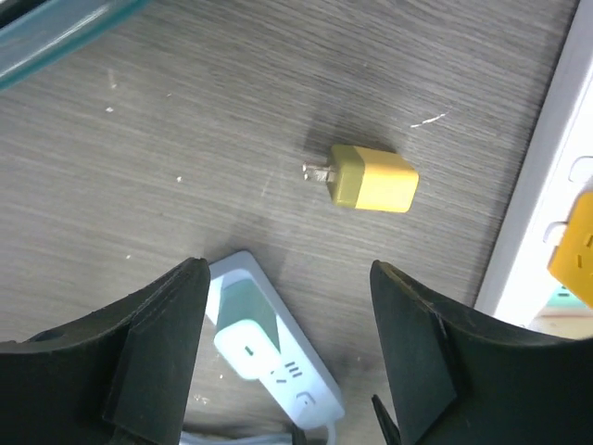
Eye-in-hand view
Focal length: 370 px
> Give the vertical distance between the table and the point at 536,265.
1.2 inches
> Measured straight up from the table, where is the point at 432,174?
0.0 inches
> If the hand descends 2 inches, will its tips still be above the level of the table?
Yes
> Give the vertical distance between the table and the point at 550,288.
1.2 inches
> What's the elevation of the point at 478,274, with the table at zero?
0.0 inches
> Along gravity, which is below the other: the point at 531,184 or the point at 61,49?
The point at 531,184
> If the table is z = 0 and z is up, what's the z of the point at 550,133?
0.7 inches
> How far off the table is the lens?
8.8 inches
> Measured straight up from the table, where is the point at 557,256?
1.4 inches
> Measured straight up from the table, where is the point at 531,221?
1.1 inches
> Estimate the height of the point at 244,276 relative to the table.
0.8 inches
